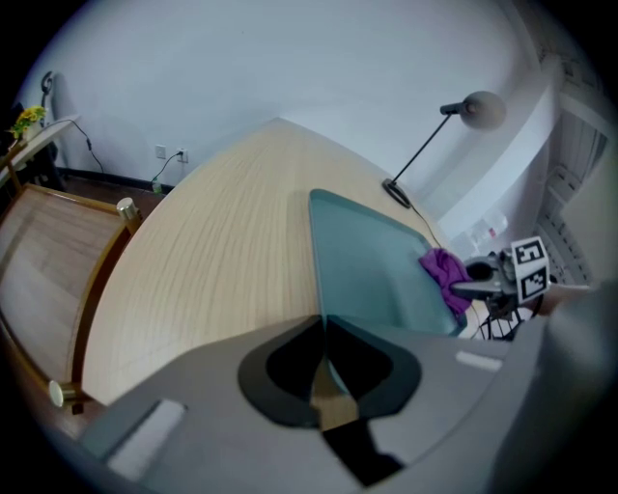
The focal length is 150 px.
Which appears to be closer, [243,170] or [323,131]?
[243,170]

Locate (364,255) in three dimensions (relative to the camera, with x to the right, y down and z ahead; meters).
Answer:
(0.070, 0.011, 0.189)

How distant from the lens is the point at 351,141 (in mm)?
705

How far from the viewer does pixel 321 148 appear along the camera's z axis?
45.4cm

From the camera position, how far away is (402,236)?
0.279 m

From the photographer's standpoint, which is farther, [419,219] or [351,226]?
[419,219]

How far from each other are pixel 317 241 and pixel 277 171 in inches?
5.71

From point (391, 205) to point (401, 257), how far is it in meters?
0.244

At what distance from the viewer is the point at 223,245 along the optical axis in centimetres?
10.8

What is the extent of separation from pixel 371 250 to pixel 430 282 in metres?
0.154

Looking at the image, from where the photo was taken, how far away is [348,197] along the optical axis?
282mm

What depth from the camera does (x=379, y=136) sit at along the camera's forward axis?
678 millimetres

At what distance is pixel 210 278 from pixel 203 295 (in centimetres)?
1.3

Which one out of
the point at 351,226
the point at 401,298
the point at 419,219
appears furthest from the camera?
the point at 419,219

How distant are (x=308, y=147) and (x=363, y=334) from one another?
482 mm

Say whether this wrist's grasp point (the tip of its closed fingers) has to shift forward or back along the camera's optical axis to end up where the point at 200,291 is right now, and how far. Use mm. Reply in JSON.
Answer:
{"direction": "back", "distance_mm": 29}

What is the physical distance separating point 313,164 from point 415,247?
29.9 centimetres

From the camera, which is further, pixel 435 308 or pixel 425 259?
pixel 425 259

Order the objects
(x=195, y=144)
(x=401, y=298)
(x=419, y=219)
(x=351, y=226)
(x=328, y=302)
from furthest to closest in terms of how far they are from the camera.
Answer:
(x=195, y=144) → (x=419, y=219) → (x=351, y=226) → (x=401, y=298) → (x=328, y=302)

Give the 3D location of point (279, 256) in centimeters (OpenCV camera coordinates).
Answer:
(-2.9, 0.8, 12.7)

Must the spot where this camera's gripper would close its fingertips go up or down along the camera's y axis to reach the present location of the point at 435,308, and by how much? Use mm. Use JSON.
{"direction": "down", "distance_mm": 51}

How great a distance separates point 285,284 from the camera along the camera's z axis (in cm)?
11.3

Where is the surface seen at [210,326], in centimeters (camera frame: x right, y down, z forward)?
(-6.2, 4.9, 7.2)

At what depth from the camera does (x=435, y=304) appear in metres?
0.198

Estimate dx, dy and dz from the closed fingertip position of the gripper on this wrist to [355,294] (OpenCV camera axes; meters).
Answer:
(0.039, -0.002, 0.038)

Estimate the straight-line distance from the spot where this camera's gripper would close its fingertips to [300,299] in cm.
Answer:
2.0

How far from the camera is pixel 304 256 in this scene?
14.0cm
